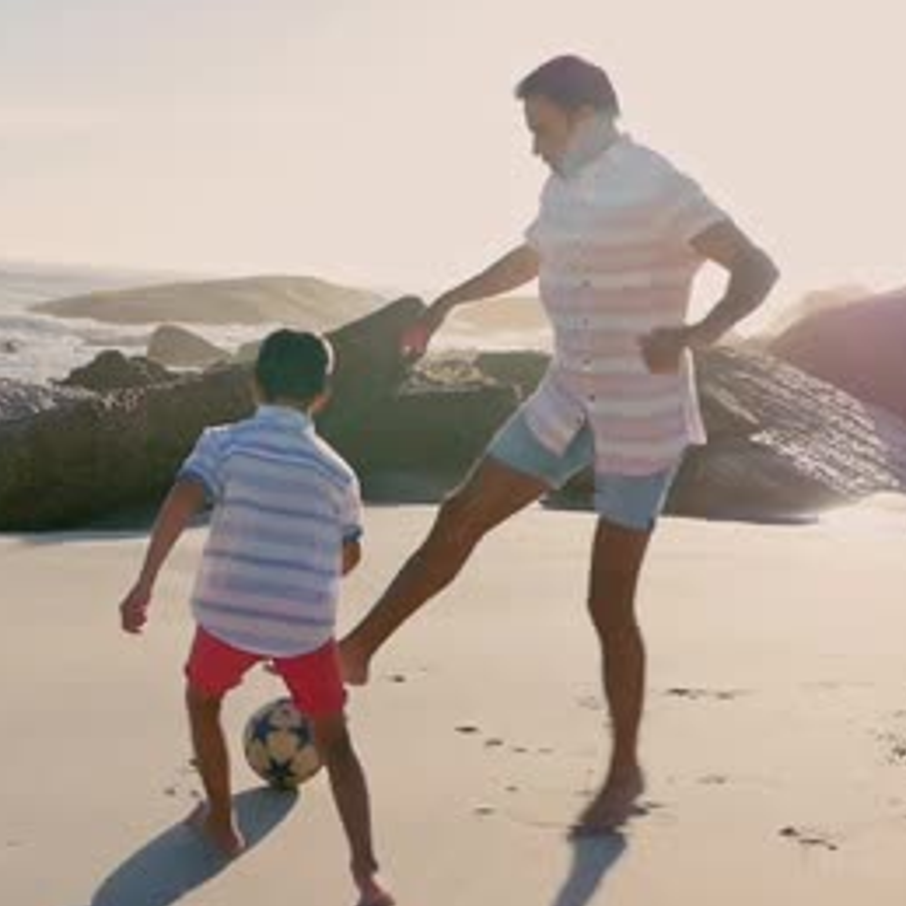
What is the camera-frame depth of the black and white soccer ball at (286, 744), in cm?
357.6
